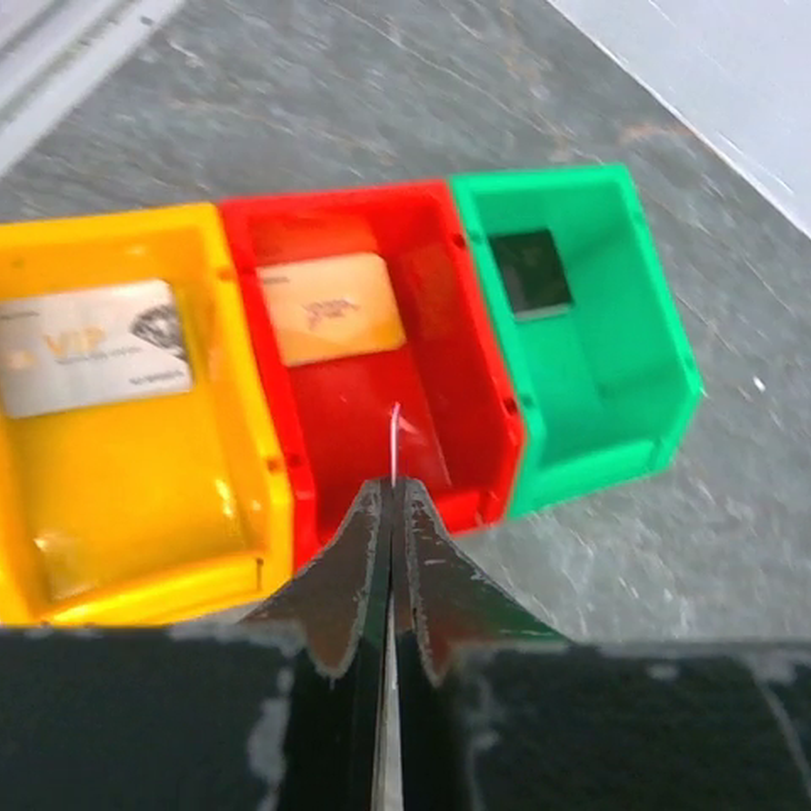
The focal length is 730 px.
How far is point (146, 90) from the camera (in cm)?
41.3
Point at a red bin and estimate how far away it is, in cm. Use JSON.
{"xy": [438, 379], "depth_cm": 41.3}
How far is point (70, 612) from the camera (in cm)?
30.4
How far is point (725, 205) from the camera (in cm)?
56.6
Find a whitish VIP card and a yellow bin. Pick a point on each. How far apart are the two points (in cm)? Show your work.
Whitish VIP card: at (85, 347), depth: about 35.5 cm
Yellow bin: at (125, 494), depth: about 35.7 cm
Gap across the image: about 7.4 cm
Depth gap = 35.7 - 35.5 = 0.2 cm
Straight-line distance = sqrt(gap across the image^2 + depth gap^2) = sqrt(7.4^2 + 0.2^2) = 7.4 cm
